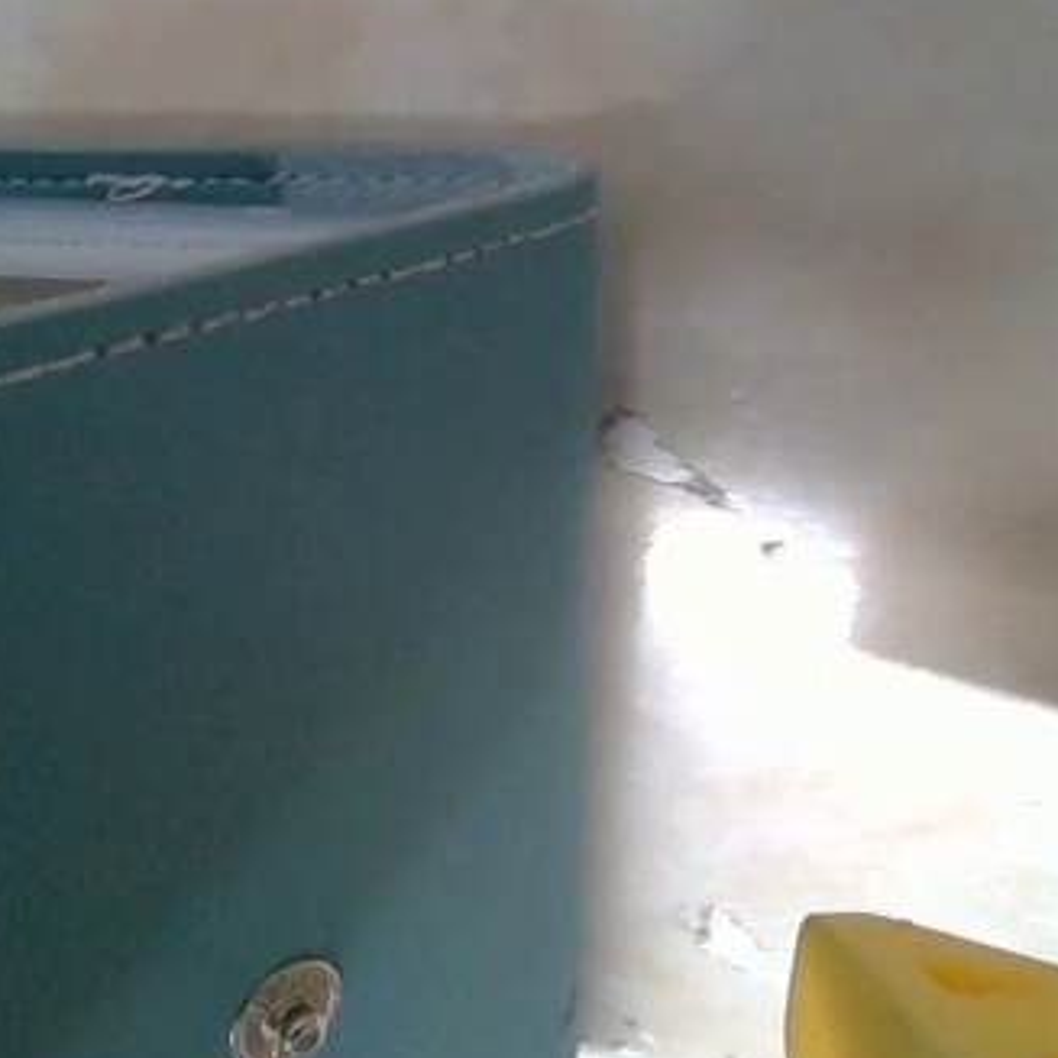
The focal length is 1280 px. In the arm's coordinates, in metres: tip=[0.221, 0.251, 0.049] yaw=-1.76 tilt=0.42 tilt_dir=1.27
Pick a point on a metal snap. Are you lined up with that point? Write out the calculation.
Metal snap: at (286, 1017)
Spot straight below the gripper: (462, 876)
Gap right in the image ≈ -0.007 m
Gap up in the image ≈ -0.003 m
Image right, in the arm's axes = (cos(yaw), sin(yaw)) = (cos(-1.76), sin(-1.76)) = (-0.188, -0.982)
Image up, in the arm's axes = (-sin(yaw), cos(yaw)) = (0.982, -0.188)
Move = gap right × image right + gap up × image up = -0.007 × (-0.188, -0.982) + (-0.003) × (0.982, -0.188) = (-0.002, 0.007) m
Goal = tip + move = (0.221, 0.251) + (-0.002, 0.007) = (0.219, 0.258) m
Distance to move = √((-0.002)² + 0.007²) = 0.007 m
Lined up (within 0.02 m)? 0.007 < 0.02, so yes
